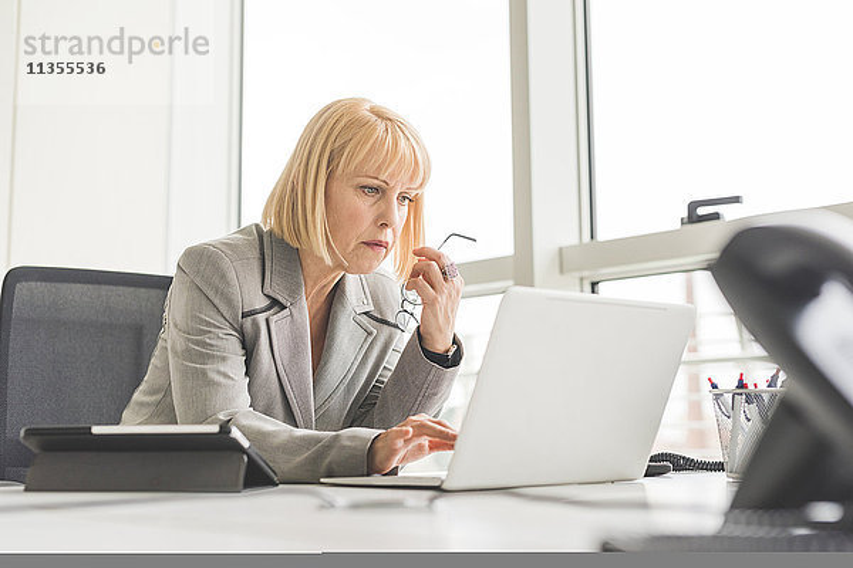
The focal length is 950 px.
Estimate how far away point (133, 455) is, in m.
0.901
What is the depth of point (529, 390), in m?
0.983
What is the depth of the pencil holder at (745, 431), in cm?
116.8
